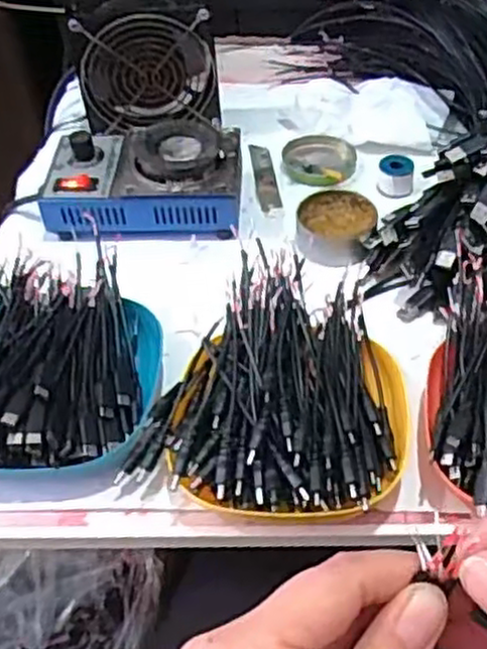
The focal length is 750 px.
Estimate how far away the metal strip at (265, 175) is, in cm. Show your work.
Endpoints: (255, 145), (271, 212)
True span ≈ 6.1 cm
Span in the image = √((271 − 255)² + (212 − 145)²) = 69 px
Depth = focal length × true span / span in the image = 750 × 6.1 / 69 = 66.3 cm
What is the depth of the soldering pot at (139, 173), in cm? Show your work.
Endpoints: (41, 185), (241, 184)
True span ≈ 16.1 cm
Span in the image = √((241 − 41)² + (185 − 184)²) = 200 px
Depth = focal length × true span / span in the image = 750 × 16.1 / 200 = 60.4 cm
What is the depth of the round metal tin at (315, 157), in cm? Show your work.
Endpoints: (281, 160), (357, 160)
True span ≈ 6.8 cm
Span in the image = 357 − 281 = 76 px
Depth = focal length × true span / span in the image = 750 × 6.8 / 76 = 67.1 cm
